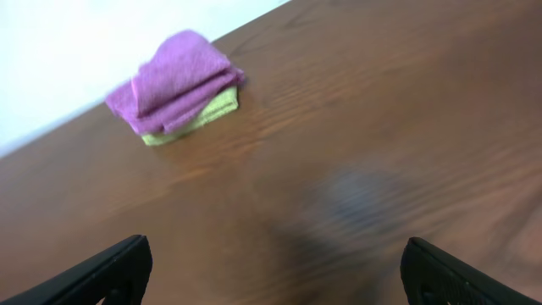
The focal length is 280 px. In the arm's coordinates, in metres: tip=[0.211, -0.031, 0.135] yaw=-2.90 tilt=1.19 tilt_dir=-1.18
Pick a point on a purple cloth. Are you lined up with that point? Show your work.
Purple cloth: at (189, 72)
Spot straight below the gripper: below the image
Offset right in the image ~ -0.136 m
Offset up in the image ~ 0.265 m
Image right, in the arm's axes = (cos(yaw), sin(yaw)) = (cos(-2.90), sin(-2.90)) = (-0.971, -0.239)
Image up, in the arm's axes = (-sin(yaw), cos(yaw)) = (0.239, -0.971)
Move = offset right * image right + offset up * image up = -0.136 * (-0.971, -0.239) + 0.265 * (0.239, -0.971) = (0.195, -0.225) m
New position = tip + move = (0.211, -0.031) + (0.195, -0.225) = (0.406, -0.256) m
Length of the move = sqrt(0.195**2 + (-0.225)**2) = 0.298 m
Lined up (within 0.02 m)? 0.298 >= 0.02, so no
